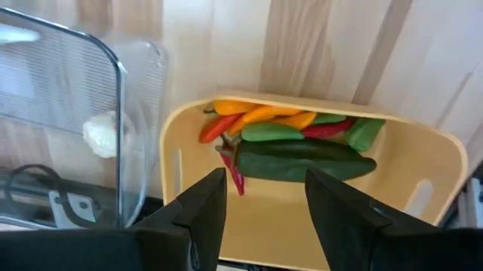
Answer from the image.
Taken left-right from the claw, the yellow basket located at (x=445, y=150) is located 4.9 inches right.
The forward offset of the yellow basket located at (x=445, y=150) from the gripper's fingertips along the gripper's pointing direction is 2.0 inches.
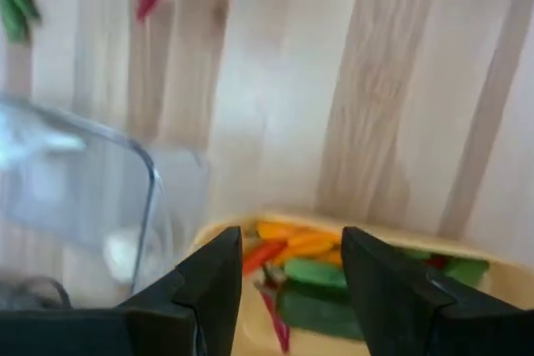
Taken left-right from the claw, the yellow basket located at (x=502, y=280) is located 5.7 inches right.
The forward offset of the yellow basket located at (x=502, y=280) from the gripper's fingertips along the gripper's pointing direction is 3.1 inches.
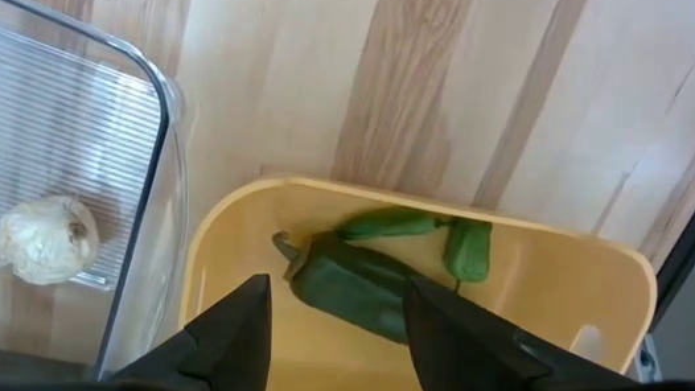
Taken left-right from the claw, the yellow bin located at (x=533, y=250) is located 5.0 inches right.
The forward offset of the white garlic located at (x=46, y=238) from the gripper's fingertips along the gripper's pointing direction is 3.3 inches.
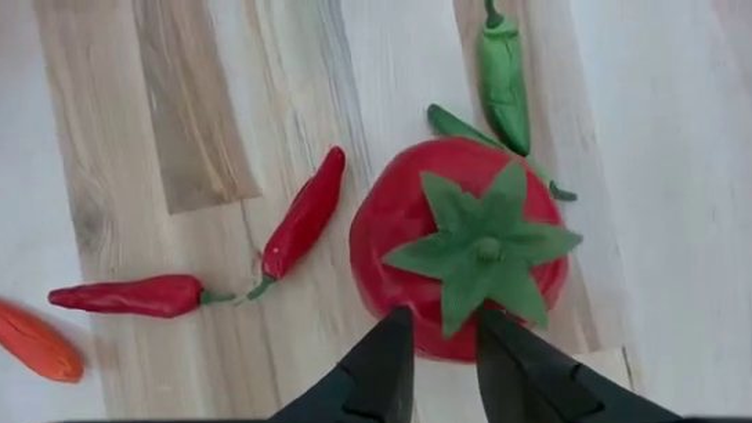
The forward offset of the red tomato located at (x=458, y=249) from the gripper's fingertips along the gripper's pointing direction is 0.4 inches.
